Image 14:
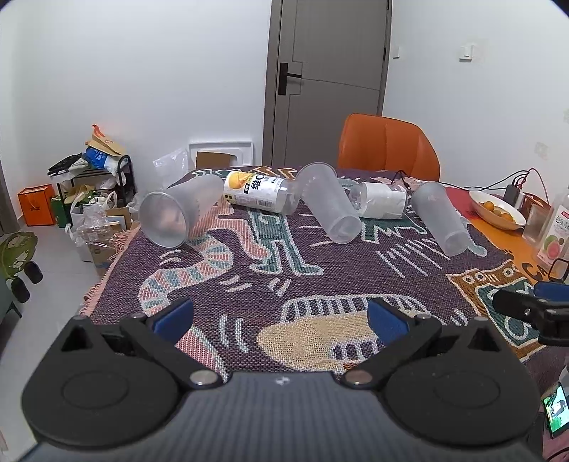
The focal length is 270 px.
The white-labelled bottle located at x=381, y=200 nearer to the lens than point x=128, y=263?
No
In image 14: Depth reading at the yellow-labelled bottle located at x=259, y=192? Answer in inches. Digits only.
17.4
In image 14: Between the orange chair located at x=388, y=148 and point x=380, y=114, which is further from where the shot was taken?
point x=380, y=114
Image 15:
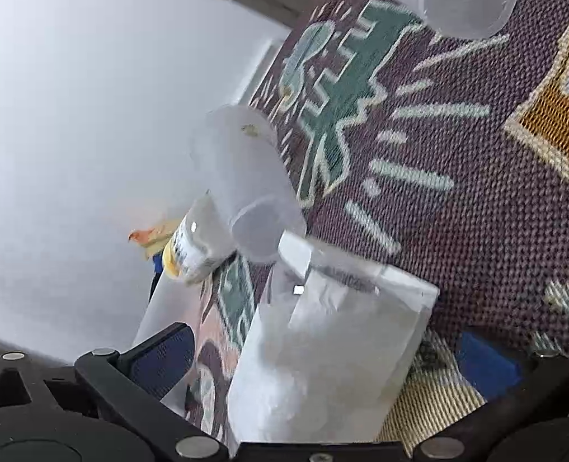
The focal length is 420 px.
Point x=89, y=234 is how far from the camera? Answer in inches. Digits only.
81.5
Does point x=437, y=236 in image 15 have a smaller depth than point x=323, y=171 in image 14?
Yes
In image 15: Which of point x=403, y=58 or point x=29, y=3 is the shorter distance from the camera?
point x=403, y=58
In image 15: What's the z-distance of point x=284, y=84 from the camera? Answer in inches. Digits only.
18.2
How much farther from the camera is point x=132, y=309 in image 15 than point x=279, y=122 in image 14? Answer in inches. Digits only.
27.4
